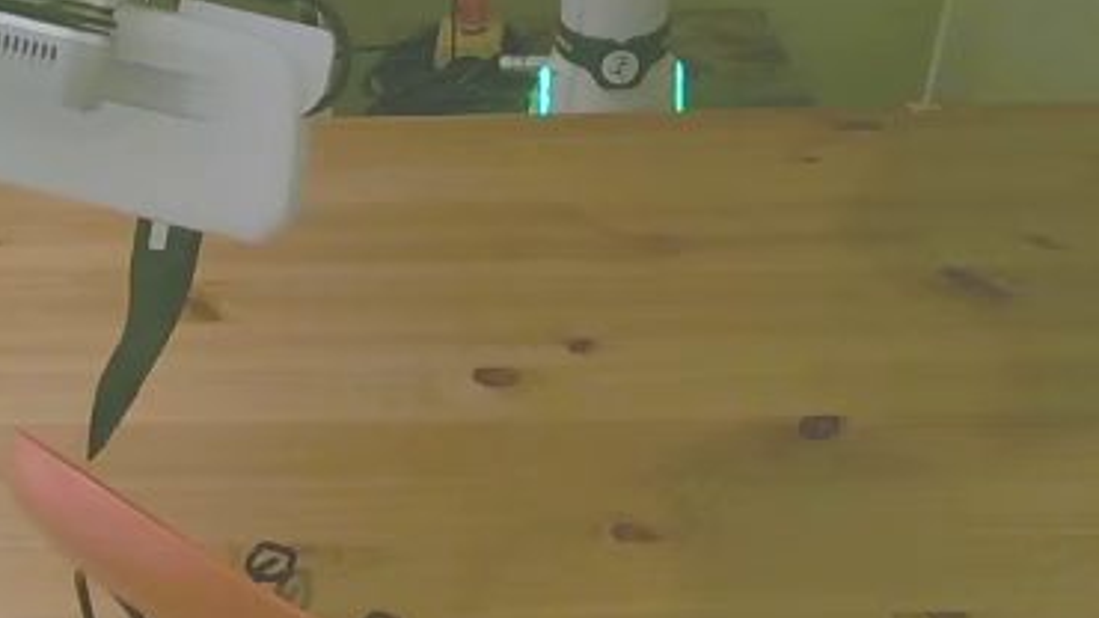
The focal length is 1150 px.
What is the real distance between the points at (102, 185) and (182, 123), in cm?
3.7
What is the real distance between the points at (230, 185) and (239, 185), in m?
0.003
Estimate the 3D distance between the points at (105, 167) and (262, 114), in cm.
6.0
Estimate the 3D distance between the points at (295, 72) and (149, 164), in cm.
6.1
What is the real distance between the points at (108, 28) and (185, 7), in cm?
2.8
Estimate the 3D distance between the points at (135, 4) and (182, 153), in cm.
5.3
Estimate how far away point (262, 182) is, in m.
0.40
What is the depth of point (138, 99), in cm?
40.1
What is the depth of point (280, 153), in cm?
39.9
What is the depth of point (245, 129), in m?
0.40
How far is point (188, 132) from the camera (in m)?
0.40
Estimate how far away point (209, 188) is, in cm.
40.3
